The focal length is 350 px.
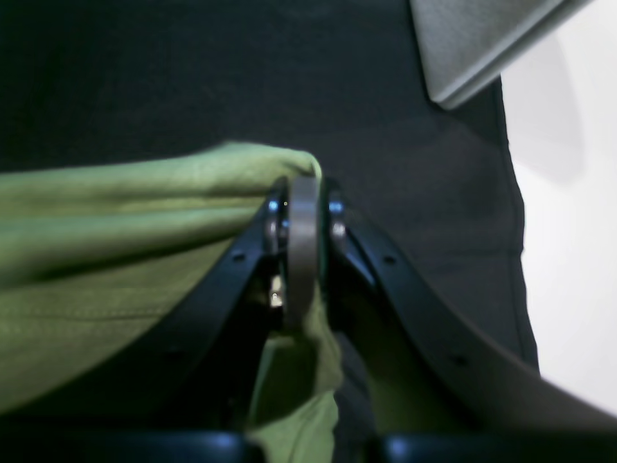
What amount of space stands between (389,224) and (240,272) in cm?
18.1

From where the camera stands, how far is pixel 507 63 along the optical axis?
0.22 meters

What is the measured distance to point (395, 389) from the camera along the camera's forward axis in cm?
7.1

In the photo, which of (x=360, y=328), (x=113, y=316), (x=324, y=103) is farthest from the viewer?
(x=324, y=103)

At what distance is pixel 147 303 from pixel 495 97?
0.997 feet

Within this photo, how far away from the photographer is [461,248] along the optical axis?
0.842ft

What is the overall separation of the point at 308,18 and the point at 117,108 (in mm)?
148

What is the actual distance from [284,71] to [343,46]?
0.05 metres

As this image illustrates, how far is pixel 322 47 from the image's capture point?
0.834 feet

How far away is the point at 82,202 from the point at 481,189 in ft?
0.87

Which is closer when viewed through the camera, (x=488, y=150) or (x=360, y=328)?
(x=360, y=328)

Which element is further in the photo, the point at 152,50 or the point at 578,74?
the point at 578,74

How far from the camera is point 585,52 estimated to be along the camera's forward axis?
1.114 feet

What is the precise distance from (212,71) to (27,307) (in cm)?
16.7

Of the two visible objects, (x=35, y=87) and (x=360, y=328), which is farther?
(x=35, y=87)

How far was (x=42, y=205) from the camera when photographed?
6.86 inches

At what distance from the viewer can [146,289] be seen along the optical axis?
0.18 metres

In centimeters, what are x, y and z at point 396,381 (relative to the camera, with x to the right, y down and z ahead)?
(1.7, 3.0, 7.0)

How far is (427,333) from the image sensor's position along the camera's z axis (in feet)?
0.20

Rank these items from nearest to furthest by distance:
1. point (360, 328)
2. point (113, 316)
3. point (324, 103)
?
point (360, 328)
point (113, 316)
point (324, 103)

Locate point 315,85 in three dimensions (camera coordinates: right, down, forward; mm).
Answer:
(5, -102, 247)

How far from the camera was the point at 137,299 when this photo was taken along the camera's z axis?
0.18 metres

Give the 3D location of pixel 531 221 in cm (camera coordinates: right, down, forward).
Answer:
(18.0, -0.8, 28.0)
